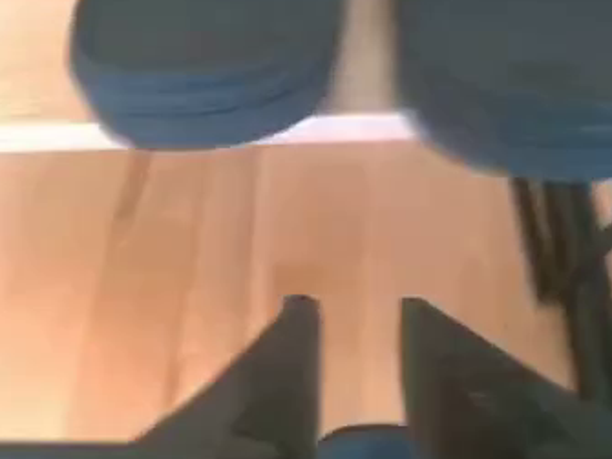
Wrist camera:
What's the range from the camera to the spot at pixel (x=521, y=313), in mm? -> 292 mm
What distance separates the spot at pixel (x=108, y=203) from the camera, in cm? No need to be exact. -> 34 cm
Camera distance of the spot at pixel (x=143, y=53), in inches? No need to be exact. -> 6 in
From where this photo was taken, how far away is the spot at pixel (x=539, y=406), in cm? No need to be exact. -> 7 cm
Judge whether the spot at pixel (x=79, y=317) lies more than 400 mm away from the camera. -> no
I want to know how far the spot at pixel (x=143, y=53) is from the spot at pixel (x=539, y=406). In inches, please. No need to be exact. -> 5 in
